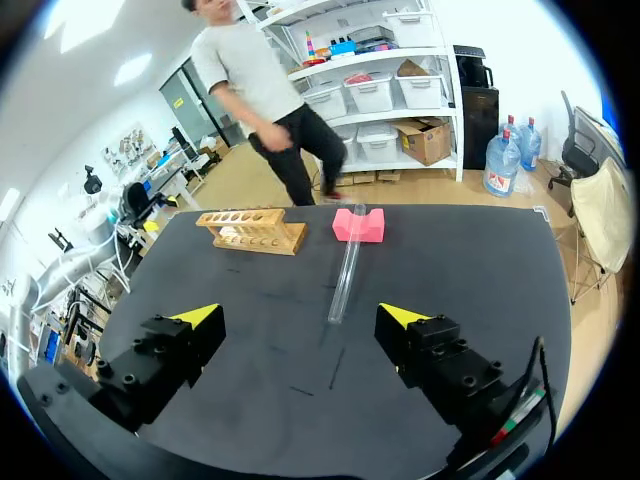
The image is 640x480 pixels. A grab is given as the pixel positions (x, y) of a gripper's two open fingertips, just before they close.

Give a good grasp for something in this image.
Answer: [[334, 241], [387, 237]]

